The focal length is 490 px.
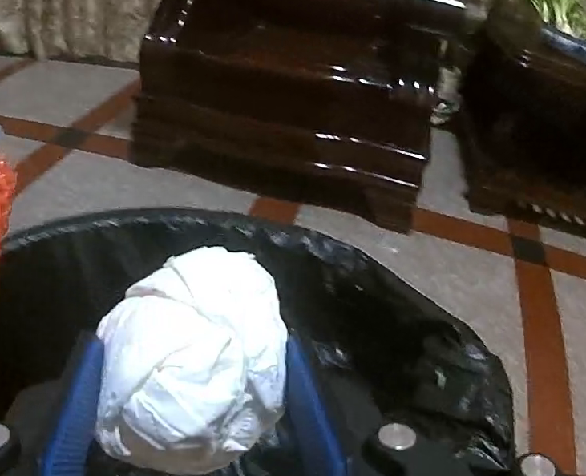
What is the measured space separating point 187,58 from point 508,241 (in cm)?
97.3

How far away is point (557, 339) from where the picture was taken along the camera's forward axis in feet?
3.274

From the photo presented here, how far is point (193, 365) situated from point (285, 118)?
1.112m

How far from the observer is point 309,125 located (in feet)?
3.799

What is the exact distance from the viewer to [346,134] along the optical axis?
114.8cm

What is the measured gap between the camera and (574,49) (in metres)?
1.107

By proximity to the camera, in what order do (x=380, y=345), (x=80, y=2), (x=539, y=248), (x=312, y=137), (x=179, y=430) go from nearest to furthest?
(x=179, y=430) → (x=380, y=345) → (x=312, y=137) → (x=539, y=248) → (x=80, y=2)

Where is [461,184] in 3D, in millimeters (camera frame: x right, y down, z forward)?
(536, -161, 1483)

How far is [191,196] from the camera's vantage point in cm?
125.3

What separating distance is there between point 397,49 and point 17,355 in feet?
3.491

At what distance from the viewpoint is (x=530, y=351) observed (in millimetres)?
961

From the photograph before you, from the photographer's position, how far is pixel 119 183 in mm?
1268

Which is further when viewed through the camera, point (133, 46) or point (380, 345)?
point (133, 46)

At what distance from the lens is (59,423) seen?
7.4cm

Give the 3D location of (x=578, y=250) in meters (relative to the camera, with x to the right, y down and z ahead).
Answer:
(0.860, 0.041, 1.288)

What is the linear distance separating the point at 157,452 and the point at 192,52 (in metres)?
1.161

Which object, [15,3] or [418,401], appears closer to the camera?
[418,401]

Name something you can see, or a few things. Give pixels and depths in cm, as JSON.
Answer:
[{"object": "potted plant", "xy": [585, 21], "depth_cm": 111.0}, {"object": "crumpled white paper ball", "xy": [192, 365], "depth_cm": 9.4}]
